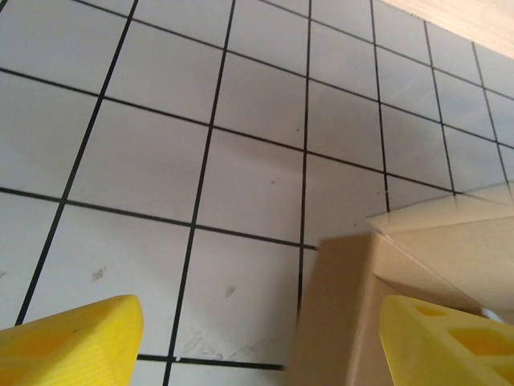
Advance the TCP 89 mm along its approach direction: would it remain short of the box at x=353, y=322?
no
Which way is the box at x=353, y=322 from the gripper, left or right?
Looks like right.
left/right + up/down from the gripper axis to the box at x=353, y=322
It's 52 mm right and 68 mm down in the gripper's frame.
